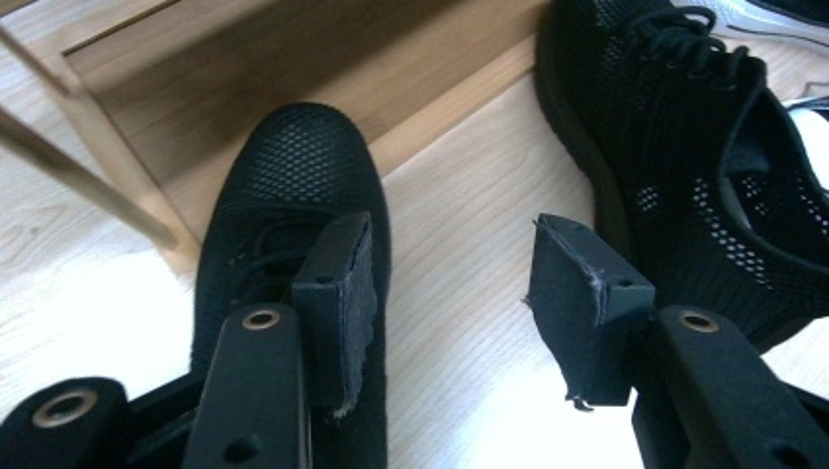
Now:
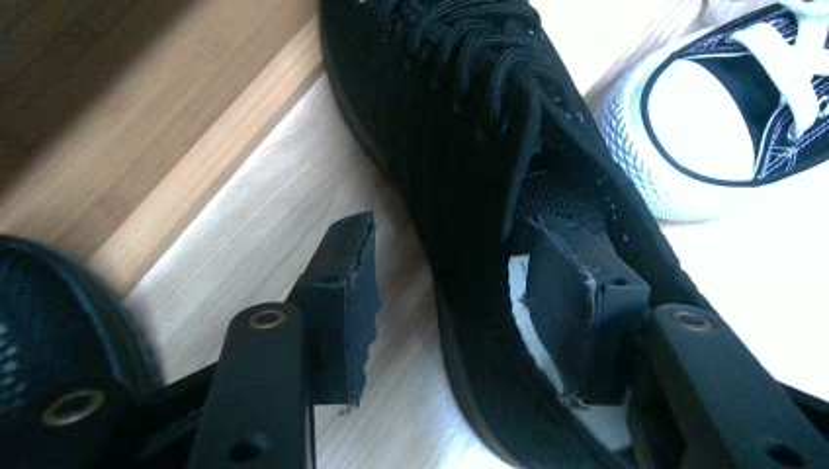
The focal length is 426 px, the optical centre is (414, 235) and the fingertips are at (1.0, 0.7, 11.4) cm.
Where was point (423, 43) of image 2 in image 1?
[664, 43]
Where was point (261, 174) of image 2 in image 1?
[476, 129]
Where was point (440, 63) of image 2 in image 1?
[680, 53]
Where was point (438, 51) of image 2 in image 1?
[679, 46]
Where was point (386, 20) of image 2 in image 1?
[626, 31]
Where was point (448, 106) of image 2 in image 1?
[683, 77]
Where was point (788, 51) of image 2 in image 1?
out of view
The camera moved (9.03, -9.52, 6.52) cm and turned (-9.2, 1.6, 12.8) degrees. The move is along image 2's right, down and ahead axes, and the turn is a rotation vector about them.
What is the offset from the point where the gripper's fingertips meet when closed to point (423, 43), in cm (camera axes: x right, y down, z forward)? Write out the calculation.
In image 1: (664, 43)
Lens distortion: small
Corrected for the turn = (664, 43) rotated by (9.2, -1.6, -12.8) degrees = (612, -98)
Shift in x = 612 - 423 = 189 px
Pixels from centre = 612 - 414 = 198 px
Depth = (focal length * move right - pixels from centre * move ahead) / shift = (426 * 9.03 - 198 * 6.52) / 189 = (3846.78 - 1290.96) / 189 = 2555.82 / 189 = 13.5 cm
Right of the camera = (x - centre x) * depth / focal length = (423 - 414) * 13.5 / 426 = 0.3 cm
Down from the camera = (y - centre y) * depth / focal length = (43 - 235) * 13.5 / 426 = -6.1 cm
Offset = (right, down, depth) - fingertips = (0.3, -6.1, 13.5) - (1.0, 0.7, 11.4) = (-0.7, -6.8, 2.1) cm
Between the fingers? no
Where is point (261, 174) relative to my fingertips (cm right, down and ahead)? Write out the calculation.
In image 1: (476, 129)
Lens distortion: small
Corrected for the turn = (476, 129) rotated by (9.2, -1.6, -12.8) degrees = (433, 43)
Shift in x = 433 - 261 = 172 px
Pixels from centre = 433 - 414 = 19 px
Depth = (focal length * move right - pixels from centre * move ahead) / shift = (426 * 9.03 - 19 * 6.52) / 172 = (3846.78 - 123.88) / 172 = 3722.9 / 172 = 21.6 cm
Right of the camera = (x - centre x) * depth / focal length = (261 - 414) * 21.6 / 426 = -7.8 cm
Down from the camera = (y - centre y) * depth / focal length = (174 - 235) * 21.6 / 426 = -3.1 cm
Offset = (right, down, depth) - fingertips = (-7.8, -3.1, 21.6) - (1.0, 0.7, 11.4) = (-8.8, -3.8, 10.2) cm
Between the fingers? no
